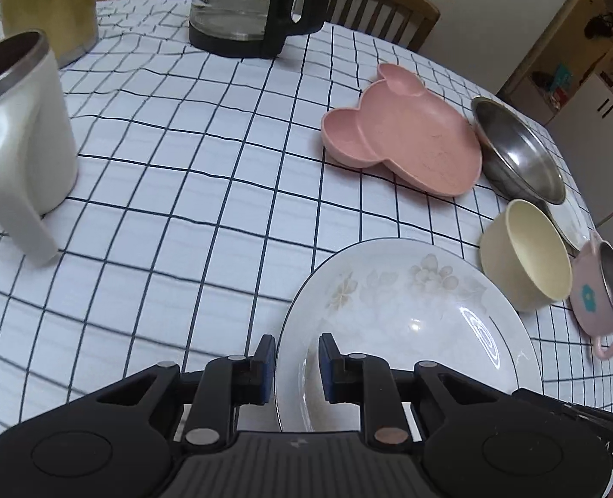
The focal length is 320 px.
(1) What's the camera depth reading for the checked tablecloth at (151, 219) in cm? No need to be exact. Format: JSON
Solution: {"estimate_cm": 23}
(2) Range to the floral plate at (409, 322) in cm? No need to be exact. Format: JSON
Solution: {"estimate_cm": 21}
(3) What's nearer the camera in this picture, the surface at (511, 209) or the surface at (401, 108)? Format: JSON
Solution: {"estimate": "surface at (511, 209)"}
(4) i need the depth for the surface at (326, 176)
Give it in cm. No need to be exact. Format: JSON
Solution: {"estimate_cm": 30}
